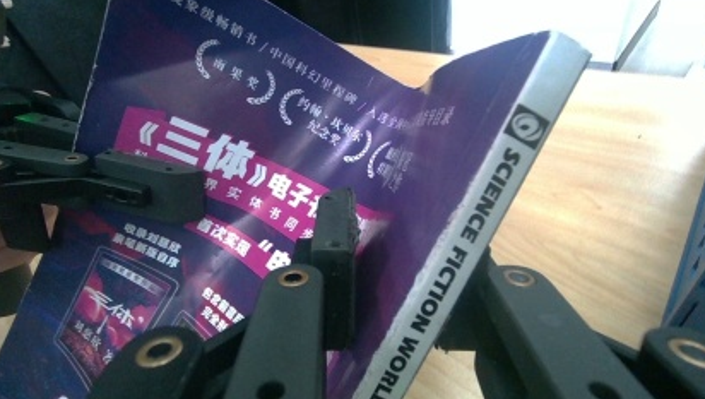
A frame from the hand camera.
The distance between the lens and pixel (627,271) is 21.8 centimetres.
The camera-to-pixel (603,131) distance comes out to 31.7 centimetres.
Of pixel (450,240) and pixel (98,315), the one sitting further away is pixel (98,315).
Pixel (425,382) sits 19.4 centimetres from the camera.
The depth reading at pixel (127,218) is 15.1 centimetres.
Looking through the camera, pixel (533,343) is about 5.4 centimetres away.
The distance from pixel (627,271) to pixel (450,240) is 21.7 centimetres.
